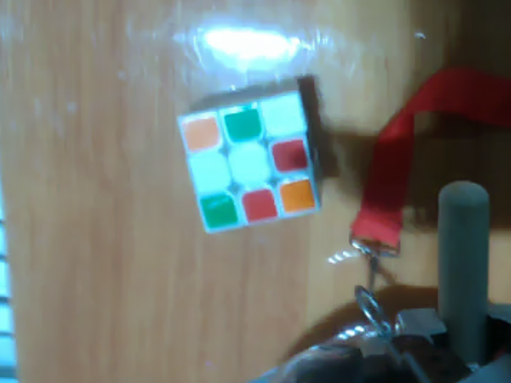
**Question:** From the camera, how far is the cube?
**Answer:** roughly 28.9 cm

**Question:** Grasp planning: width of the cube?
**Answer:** roughly 5.5 cm

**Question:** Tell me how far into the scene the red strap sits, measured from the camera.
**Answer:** roughly 33.4 cm

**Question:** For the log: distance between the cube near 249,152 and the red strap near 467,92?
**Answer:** roughly 11.9 cm

